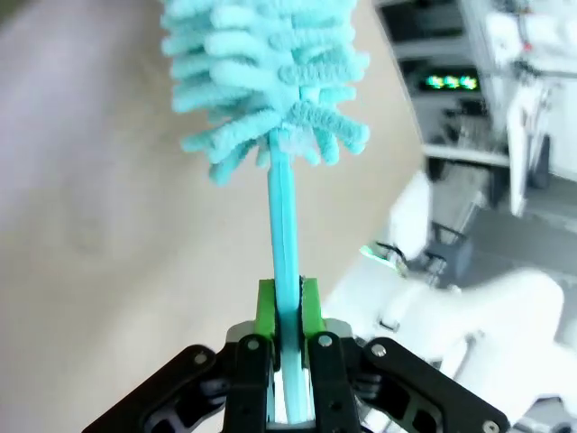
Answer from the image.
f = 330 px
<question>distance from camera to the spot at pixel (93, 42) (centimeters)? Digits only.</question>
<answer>16.7</answer>
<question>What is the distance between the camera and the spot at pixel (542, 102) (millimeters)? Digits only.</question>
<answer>1582</answer>
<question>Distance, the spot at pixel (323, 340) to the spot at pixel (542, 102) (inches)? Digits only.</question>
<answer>92.6</answer>
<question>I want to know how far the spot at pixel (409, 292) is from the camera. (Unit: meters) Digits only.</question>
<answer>0.466</answer>
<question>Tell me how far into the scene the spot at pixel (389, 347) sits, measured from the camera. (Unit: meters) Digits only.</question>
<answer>0.102</answer>
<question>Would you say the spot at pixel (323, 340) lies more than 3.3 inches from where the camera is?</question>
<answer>Yes</answer>
